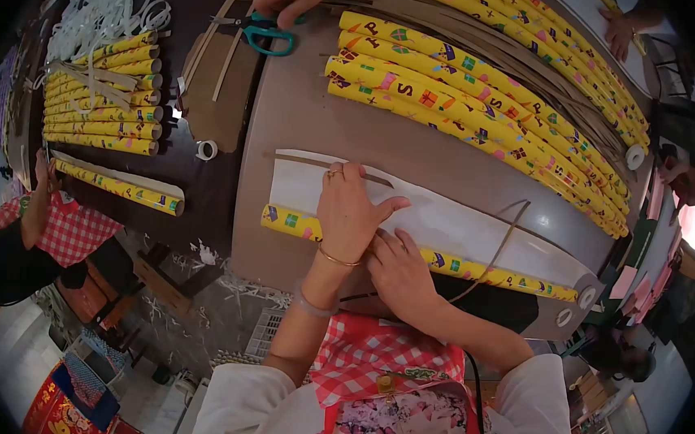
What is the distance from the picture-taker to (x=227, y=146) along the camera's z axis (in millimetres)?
342

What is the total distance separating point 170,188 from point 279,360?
341mm

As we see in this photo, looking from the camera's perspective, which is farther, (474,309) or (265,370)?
(474,309)

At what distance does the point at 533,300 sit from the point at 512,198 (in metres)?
0.22

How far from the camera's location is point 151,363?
188.4cm

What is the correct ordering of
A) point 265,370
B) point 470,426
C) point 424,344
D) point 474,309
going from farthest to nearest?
1. point 474,309
2. point 424,344
3. point 265,370
4. point 470,426

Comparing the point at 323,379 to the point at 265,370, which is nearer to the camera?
the point at 323,379

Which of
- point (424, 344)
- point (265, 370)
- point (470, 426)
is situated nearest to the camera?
point (470, 426)

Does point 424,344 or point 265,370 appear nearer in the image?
point 265,370

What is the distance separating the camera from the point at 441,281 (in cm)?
36.7

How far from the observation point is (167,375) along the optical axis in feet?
6.70

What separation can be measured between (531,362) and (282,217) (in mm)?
412

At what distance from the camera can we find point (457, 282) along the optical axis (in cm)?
37.6

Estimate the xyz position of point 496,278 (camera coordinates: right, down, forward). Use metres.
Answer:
(0.262, 0.106, 0.371)

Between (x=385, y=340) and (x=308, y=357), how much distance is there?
0.14m

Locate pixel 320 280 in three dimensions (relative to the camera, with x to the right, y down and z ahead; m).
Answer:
(-0.032, 0.074, 0.286)

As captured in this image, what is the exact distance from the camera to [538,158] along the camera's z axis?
271 mm

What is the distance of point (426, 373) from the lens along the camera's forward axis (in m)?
0.31

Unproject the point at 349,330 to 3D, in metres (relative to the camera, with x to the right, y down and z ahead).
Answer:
(0.005, 0.220, 0.450)

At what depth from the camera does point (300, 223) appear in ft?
1.16

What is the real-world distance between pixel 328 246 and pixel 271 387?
18.9 cm

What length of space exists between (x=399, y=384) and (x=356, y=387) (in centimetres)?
5.8

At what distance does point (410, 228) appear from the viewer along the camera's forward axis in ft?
1.22
